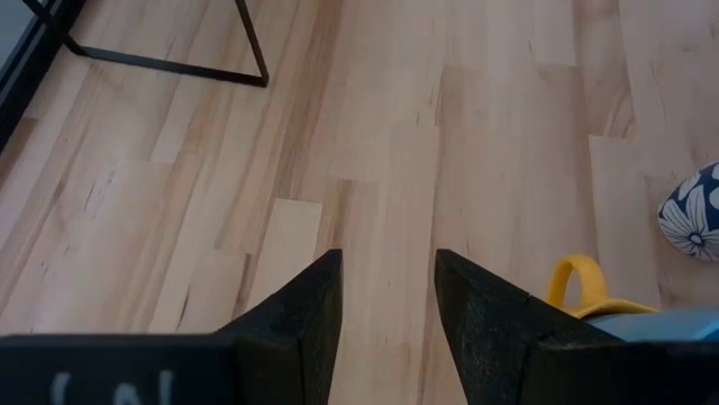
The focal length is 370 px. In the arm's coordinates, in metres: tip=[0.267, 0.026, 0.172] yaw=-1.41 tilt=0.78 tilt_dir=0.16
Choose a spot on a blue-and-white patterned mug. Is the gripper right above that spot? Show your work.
Blue-and-white patterned mug: at (690, 207)
Spot straight below the gripper: (377, 333)
Gap right in the image ≈ 0.238 m
Gap up in the image ≈ 0.086 m
Image right, in the arm's axes = (cos(yaw), sin(yaw)) = (cos(-1.41), sin(-1.41)) = (0.160, -0.987)
Image up, in the arm's axes = (-sin(yaw), cos(yaw)) = (0.987, 0.160)
Move = gap right × image right + gap up × image up = 0.238 × (0.160, -0.987) + 0.086 × (0.987, 0.160) = (0.123, -0.221) m
Goal = tip + move = (0.267, 0.026) + (0.123, -0.221) = (0.390, -0.195) m
Distance to move = √(0.123² + (-0.221)²) = 0.253 m
Lined up (within 0.02 m)? 0.253 ≥ 0.02, so no
